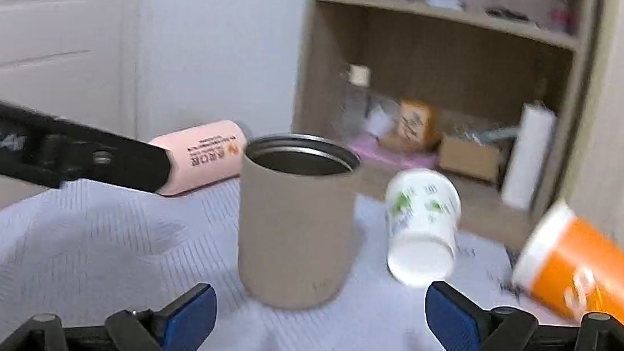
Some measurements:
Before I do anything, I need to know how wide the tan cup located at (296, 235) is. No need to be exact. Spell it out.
three inches
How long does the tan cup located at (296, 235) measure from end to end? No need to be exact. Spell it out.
five inches
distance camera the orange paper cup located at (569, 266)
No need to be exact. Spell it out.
eleven inches
